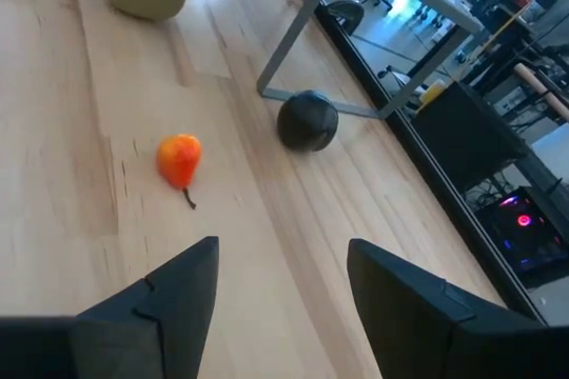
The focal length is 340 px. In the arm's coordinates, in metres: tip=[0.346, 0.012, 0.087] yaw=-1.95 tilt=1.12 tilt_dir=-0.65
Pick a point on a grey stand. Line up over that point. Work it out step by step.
Grey stand: pixel (274, 94)
Where the gripper would land: (184, 337)
Gap right in the picture: about 0.062 m
Gap up in the picture: about 0.257 m
Picture right, in the arm's axes = (cos(yaw), sin(yaw)) = (cos(-1.95), sin(-1.95)) = (-0.370, -0.929)
Picture up, in the arm's axes = (-sin(yaw), cos(yaw)) = (0.929, -0.370)
Move = gap right * picture right + gap up * picture up = 0.062 * (-0.370, -0.929) + 0.257 * (0.929, -0.370) = (0.216, -0.153) m
Target = tip + move = (0.346, 0.012) + (0.216, -0.153) = (0.562, -0.141) m
Length of the move = sqrt(0.216^2 + (-0.153)^2) = 0.265 m
Lined up before the move (within 0.02 m)? 0.265 >= 0.02, so no
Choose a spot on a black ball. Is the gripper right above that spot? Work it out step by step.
Black ball: pixel (309, 114)
Where the gripper would land: (184, 337)
Gap right in the picture: about 0.075 m
Gap up in the picture: about 0.192 m
Picture right, in the arm's axes = (cos(yaw), sin(yaw)) = (cos(-1.95), sin(-1.95)) = (-0.370, -0.929)
Picture up, in the arm's axes = (-sin(yaw), cos(yaw)) = (0.929, -0.370)
Move = gap right * picture right + gap up * picture up = 0.075 * (-0.370, -0.929) + 0.192 * (0.929, -0.370) = (0.151, -0.141) m
Target = tip + move = (0.346, 0.012) + (0.151, -0.141) = (0.497, -0.129) m
Length of the move = sqrt(0.151^2 + (-0.141)^2) = 0.207 m
Lined up (within 0.02 m)? 0.207 >= 0.02, so no
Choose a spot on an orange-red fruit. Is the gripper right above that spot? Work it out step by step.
Orange-red fruit: pixel (180, 151)
Where the gripper would land: (184, 337)
Gap right in the picture: about -0.026 m
Gap up in the picture: about 0.106 m
Picture right, in the arm's axes = (cos(yaw), sin(yaw)) = (cos(-1.95), sin(-1.95)) = (-0.370, -0.929)
Picture up, in the arm's axes = (-sin(yaw), cos(yaw)) = (0.929, -0.370)
Move = gap right * picture right + gap up * picture up = -0.026 * (-0.370, -0.929) + 0.106 * (0.929, -0.370) = (0.108, -0.015) m
Target = tip + move = (0.346, 0.012) + (0.108, -0.015) = (0.454, -0.003) m
Length of the move = sqrt(0.108^2 + (-0.015)^2) = 0.109 m
Lined up (within 0.02 m)? 0.109 >= 0.02, so no
